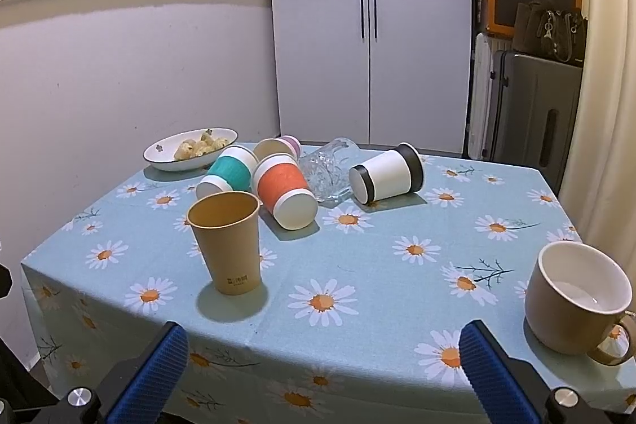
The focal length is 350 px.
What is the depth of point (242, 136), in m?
1.571
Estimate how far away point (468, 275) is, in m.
0.348
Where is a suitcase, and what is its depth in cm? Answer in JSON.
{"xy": [533, 102], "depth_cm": 100.4}
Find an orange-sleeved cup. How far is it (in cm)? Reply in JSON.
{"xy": [279, 184], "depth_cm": 42.5}
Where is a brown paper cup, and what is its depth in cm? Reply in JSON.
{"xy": [233, 237], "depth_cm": 29.8}
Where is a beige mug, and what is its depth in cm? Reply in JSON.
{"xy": [565, 316], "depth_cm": 21.7}
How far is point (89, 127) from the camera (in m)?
0.743
